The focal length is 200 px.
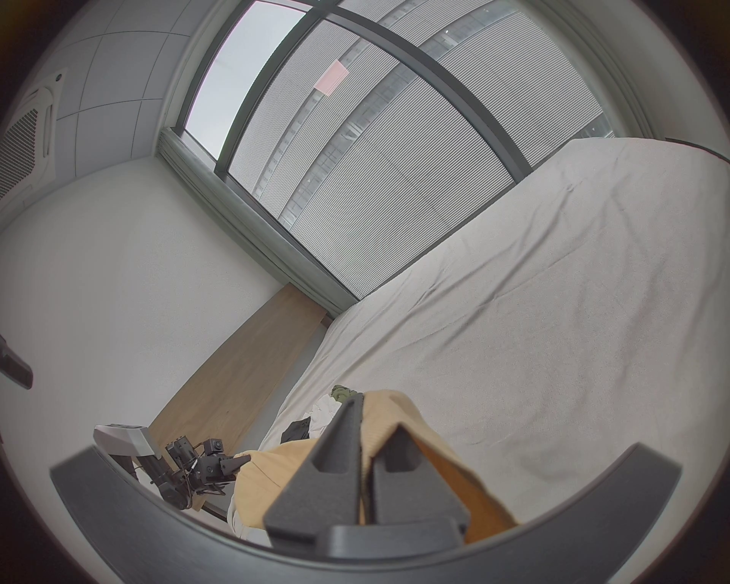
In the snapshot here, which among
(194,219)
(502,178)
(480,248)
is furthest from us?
(194,219)

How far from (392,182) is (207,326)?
4.471 feet

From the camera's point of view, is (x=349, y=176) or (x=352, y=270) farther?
(x=352, y=270)

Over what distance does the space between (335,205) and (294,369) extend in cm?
107.6

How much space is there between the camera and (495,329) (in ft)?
1.19

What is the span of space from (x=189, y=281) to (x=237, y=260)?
0.40 metres

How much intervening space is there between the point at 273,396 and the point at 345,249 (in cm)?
103.5

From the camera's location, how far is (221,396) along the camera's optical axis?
0.78m

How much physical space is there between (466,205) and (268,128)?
141.0 cm

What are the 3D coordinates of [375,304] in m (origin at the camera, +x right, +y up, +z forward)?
(0.061, -0.065, 1.081)

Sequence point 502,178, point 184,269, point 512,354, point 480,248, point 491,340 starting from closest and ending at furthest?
point 512,354 < point 491,340 < point 480,248 < point 502,178 < point 184,269

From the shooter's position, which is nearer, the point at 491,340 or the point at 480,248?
the point at 491,340

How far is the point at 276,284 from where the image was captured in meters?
1.45

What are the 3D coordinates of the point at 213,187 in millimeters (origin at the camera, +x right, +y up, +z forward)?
(-1146, 800, 1159)

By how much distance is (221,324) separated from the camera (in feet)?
3.29

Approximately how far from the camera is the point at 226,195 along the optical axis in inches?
46.91

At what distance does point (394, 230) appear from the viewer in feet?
3.95

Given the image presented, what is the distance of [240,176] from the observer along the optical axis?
4.244ft

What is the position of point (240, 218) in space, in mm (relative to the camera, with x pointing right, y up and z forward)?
(-902, 542, 1246)

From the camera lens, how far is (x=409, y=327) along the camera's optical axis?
63.6 cm

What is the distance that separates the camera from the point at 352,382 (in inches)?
25.50

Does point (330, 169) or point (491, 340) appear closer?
point (491, 340)

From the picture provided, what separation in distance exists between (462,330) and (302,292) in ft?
4.24
